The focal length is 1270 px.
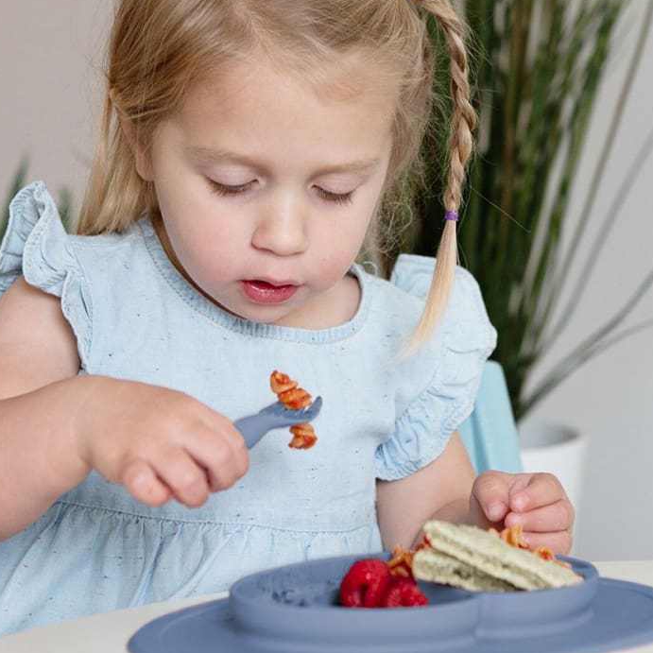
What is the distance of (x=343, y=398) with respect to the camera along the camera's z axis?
3.72ft

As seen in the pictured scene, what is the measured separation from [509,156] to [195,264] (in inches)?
41.7

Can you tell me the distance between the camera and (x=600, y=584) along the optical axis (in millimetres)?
754

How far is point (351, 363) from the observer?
1154mm

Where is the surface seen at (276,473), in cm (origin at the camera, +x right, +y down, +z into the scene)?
(-4, 13, 109)

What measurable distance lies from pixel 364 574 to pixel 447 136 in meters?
0.82

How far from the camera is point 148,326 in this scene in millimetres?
1099

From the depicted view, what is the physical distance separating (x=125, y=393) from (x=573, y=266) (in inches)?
63.4

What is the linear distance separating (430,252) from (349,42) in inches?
38.5

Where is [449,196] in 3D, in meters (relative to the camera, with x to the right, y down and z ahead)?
(0.11, -0.11, 1.11)

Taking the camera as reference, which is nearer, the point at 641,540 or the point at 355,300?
the point at 355,300

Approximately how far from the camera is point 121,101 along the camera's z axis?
1078 millimetres

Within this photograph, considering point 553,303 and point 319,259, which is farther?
point 553,303

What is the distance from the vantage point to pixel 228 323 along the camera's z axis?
1.12 meters

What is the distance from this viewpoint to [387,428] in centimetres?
116

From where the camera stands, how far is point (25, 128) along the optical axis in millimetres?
2836

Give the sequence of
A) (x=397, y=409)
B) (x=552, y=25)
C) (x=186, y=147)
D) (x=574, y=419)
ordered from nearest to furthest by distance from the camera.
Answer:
(x=186, y=147) < (x=397, y=409) < (x=552, y=25) < (x=574, y=419)

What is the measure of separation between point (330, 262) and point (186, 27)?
0.72ft

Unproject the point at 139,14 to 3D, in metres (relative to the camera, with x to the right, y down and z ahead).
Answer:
(-0.16, -0.26, 1.07)

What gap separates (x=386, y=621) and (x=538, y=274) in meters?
1.43

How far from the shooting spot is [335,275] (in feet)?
3.30

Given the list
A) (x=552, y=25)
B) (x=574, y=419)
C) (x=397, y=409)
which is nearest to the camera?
(x=397, y=409)
